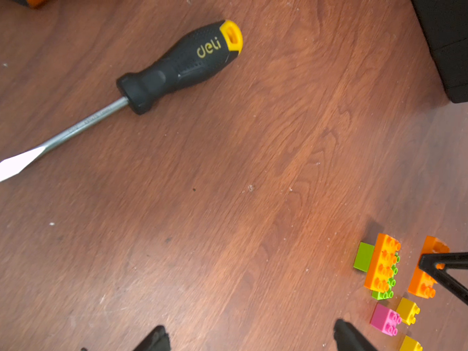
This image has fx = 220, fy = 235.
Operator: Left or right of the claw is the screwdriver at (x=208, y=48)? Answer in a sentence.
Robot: From the hand's current position, the screwdriver at (x=208, y=48) is to the left.
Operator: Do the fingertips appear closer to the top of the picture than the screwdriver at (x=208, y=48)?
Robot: No.
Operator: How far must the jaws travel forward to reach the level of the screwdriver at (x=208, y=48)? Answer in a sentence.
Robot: Measured along the approach axis, the fingertips are short of the screwdriver at (x=208, y=48) by 4.3 in.
